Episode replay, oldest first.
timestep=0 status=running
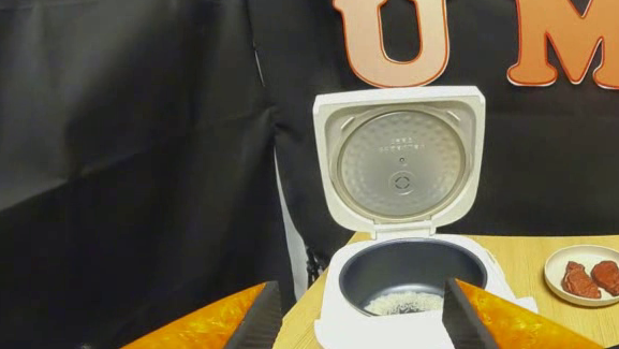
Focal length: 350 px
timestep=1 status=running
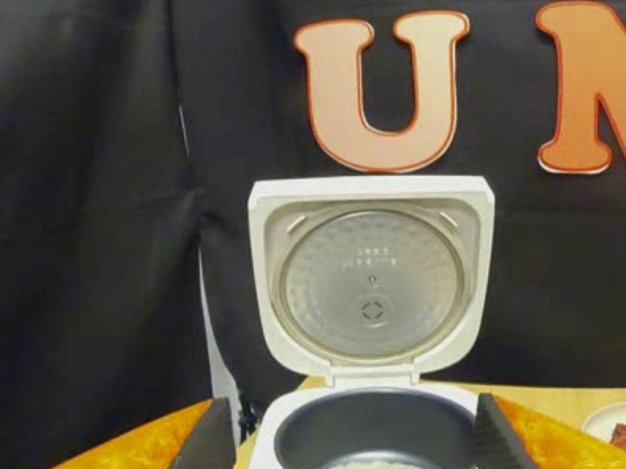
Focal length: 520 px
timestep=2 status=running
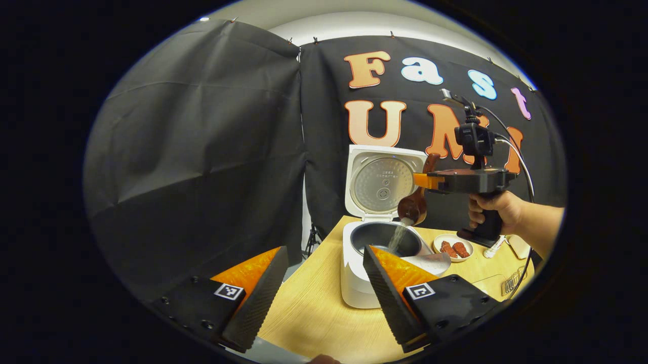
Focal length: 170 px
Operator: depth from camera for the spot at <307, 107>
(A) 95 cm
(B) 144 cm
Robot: A
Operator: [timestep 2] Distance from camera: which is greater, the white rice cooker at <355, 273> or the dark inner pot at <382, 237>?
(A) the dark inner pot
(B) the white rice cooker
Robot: A
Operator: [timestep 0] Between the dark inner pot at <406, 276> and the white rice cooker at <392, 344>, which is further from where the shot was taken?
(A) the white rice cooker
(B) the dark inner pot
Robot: B
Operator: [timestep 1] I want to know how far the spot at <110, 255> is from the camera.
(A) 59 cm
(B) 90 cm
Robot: B
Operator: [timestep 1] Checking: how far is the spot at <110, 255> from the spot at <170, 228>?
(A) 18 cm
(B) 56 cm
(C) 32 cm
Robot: A
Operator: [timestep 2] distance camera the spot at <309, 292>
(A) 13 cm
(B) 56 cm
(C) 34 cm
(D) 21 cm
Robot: C
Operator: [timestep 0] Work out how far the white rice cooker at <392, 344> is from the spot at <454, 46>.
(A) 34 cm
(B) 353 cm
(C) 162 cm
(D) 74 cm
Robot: D
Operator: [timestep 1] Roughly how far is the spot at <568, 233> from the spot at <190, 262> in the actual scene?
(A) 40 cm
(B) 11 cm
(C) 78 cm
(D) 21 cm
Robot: C
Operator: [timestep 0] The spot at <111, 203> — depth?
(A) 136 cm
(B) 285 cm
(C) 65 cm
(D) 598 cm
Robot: C
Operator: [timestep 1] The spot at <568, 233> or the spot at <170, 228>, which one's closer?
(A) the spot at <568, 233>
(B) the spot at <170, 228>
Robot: A
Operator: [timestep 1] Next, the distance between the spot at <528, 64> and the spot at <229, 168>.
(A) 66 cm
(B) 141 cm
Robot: A
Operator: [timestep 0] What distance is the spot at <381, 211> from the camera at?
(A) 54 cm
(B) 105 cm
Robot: A
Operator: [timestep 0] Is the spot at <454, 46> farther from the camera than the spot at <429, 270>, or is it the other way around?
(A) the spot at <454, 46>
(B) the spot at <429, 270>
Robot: A
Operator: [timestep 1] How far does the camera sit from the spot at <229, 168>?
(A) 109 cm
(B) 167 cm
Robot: A
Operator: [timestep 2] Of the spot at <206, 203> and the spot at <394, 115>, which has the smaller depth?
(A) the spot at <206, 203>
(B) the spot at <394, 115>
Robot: A
